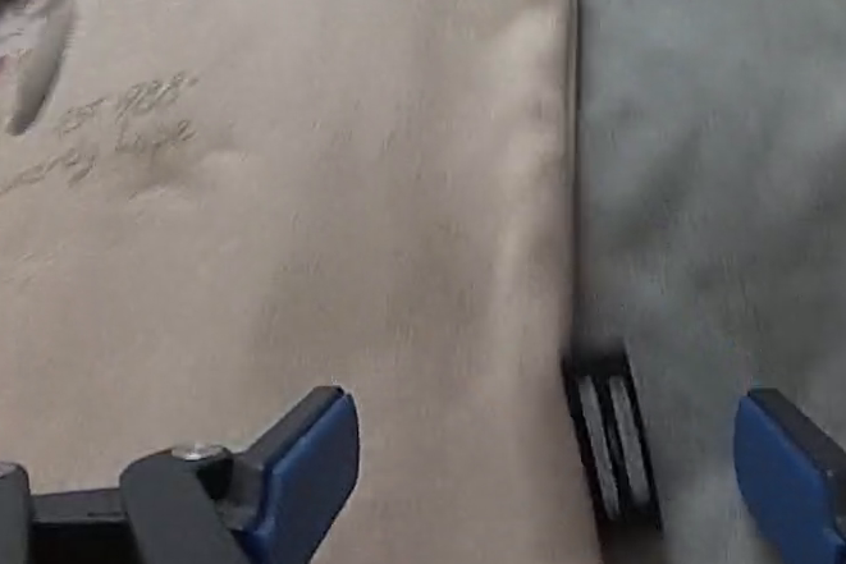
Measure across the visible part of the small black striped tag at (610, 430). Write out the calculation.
Real span: about 3.4 cm
Edge pixels: (590, 347), (634, 529)
Apparent span = sqrt((634 - 590)^2 + (529 - 347)^2) = 187 px
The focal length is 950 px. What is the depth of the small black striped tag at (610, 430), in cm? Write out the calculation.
Distance from the camera = focal length * real span / apparent span = 950 * 3.4 / 187 = 17.3 cm
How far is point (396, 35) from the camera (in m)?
0.231
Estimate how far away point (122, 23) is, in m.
0.293
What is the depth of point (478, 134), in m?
0.204
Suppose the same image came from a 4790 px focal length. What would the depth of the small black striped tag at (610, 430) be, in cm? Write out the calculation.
Distance from the camera = focal length * real span / apparent span = 4790 * 3.4 / 187 = 87.1 cm
